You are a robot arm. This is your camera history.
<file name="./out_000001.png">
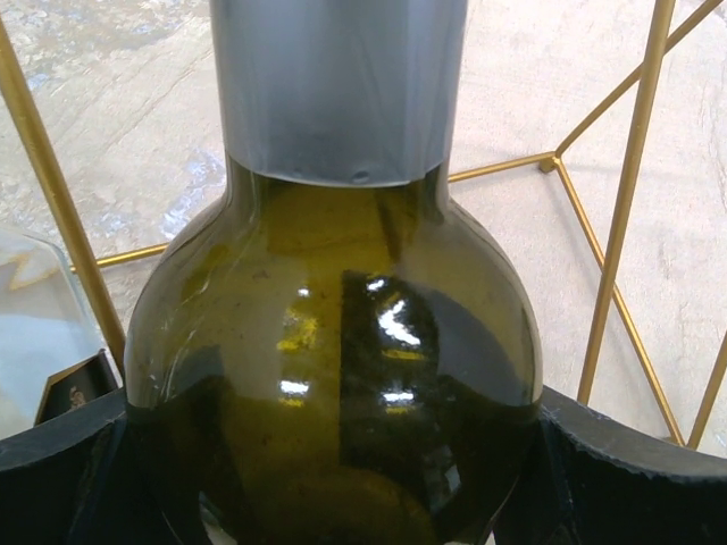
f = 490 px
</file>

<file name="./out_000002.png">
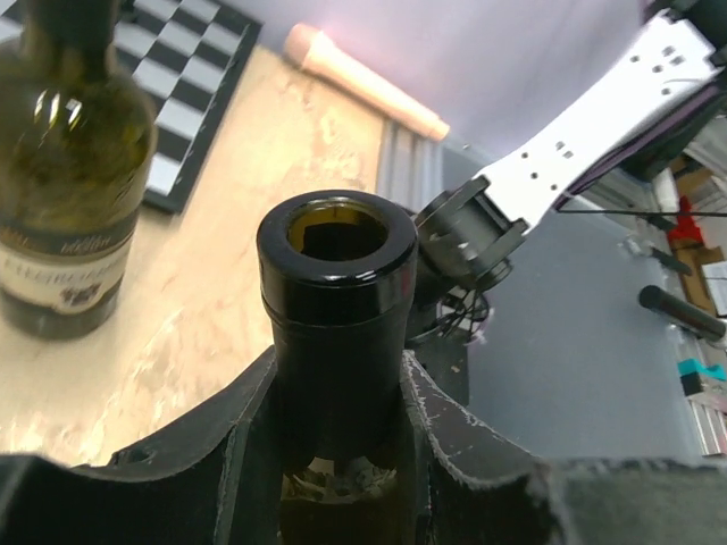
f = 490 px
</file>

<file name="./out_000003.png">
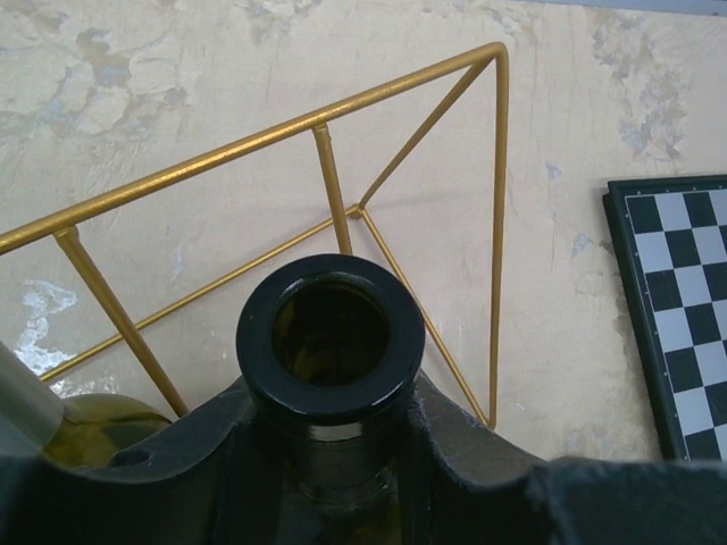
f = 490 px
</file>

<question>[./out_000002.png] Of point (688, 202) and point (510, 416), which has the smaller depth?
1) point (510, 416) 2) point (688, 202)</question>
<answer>1)</answer>
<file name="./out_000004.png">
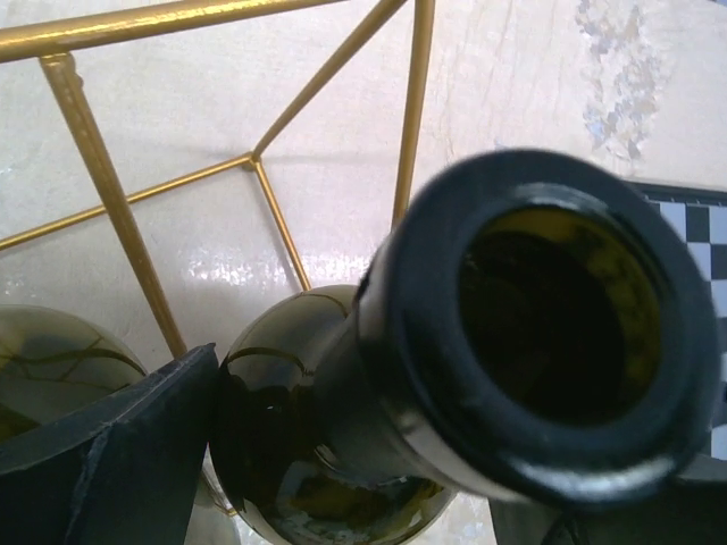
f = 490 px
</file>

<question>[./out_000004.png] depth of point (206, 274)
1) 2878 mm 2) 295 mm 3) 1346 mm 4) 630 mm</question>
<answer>2)</answer>
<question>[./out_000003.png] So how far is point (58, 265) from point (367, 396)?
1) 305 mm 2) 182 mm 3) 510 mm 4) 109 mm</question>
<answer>1)</answer>
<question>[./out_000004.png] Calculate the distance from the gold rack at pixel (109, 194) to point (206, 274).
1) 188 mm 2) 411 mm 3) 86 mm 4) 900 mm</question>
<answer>1)</answer>
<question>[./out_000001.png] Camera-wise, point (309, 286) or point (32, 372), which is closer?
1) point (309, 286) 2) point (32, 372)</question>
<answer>1)</answer>
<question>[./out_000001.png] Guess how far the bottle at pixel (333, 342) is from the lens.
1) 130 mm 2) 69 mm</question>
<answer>2)</answer>
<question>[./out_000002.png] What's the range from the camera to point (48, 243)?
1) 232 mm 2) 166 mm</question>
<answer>1)</answer>
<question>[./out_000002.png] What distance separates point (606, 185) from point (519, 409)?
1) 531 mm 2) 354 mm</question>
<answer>1)</answer>
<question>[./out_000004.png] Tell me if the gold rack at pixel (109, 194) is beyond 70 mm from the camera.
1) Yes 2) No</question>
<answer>1)</answer>
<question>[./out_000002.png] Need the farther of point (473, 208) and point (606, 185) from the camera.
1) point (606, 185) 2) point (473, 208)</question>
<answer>1)</answer>
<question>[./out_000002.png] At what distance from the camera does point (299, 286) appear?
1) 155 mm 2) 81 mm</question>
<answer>2)</answer>
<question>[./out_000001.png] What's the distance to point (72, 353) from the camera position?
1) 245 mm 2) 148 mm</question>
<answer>1)</answer>
